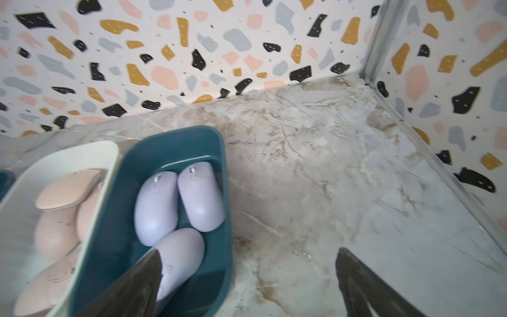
Side offset from my fingertips to the teal bin at <168, 151> in centimetres? Reply in plain English.
Approximately 14.6 centimeters left.
how far till the fingertips are even with the teal bin at <168, 151>
Answer in centimetres. Reply in plain English.
About 22.1 centimeters.
